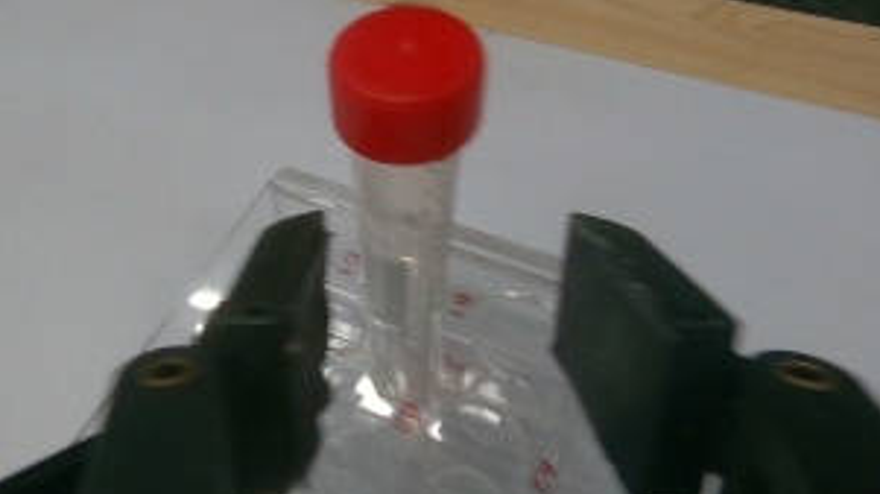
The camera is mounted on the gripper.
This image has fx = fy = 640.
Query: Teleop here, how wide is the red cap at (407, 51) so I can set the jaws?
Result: About 1.9 centimeters.
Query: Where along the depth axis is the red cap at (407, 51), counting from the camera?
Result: About 8.1 centimeters.
